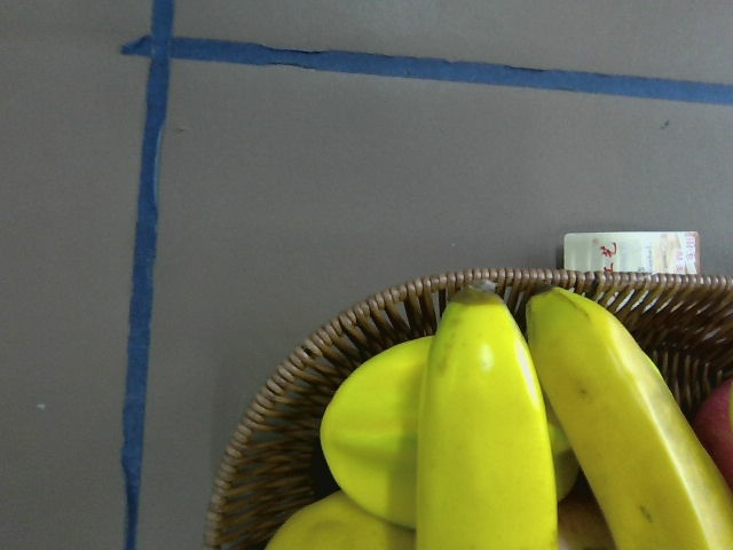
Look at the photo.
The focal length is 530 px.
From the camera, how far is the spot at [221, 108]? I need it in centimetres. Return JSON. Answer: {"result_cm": 24.4}
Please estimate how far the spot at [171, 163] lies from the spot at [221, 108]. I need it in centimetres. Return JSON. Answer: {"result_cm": 3.4}
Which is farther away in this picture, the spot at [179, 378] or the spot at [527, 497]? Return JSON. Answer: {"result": "spot at [179, 378]"}
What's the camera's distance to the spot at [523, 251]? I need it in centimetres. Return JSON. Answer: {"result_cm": 25.4}
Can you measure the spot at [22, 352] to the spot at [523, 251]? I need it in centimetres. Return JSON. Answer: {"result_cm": 23.7}
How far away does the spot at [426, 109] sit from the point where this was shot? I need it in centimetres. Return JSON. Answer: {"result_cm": 25.0}
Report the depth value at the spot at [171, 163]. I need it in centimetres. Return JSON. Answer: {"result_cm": 24.3}
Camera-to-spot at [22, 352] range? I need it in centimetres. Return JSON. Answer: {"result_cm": 24.1}
